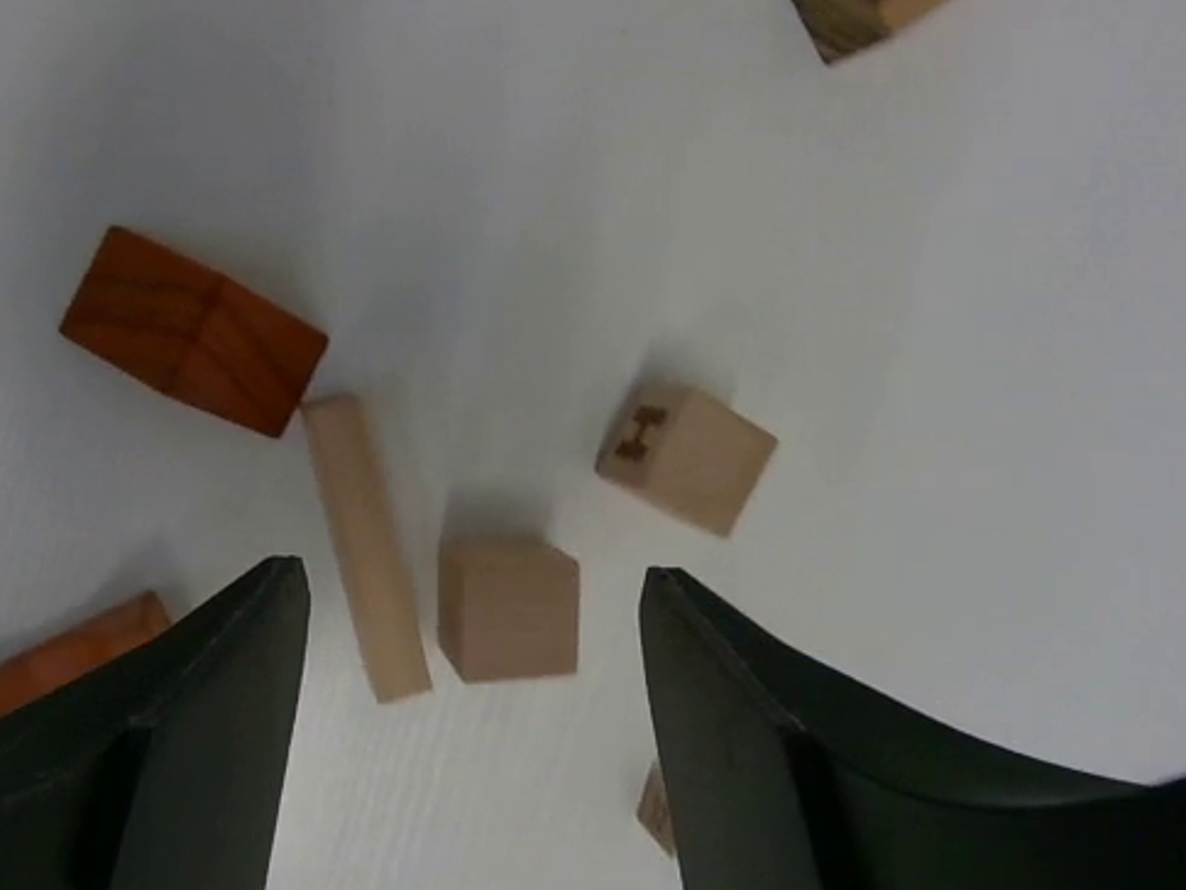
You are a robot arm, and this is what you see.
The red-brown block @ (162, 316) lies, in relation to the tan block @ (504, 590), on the left side of it in the image.
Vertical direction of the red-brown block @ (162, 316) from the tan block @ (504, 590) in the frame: up
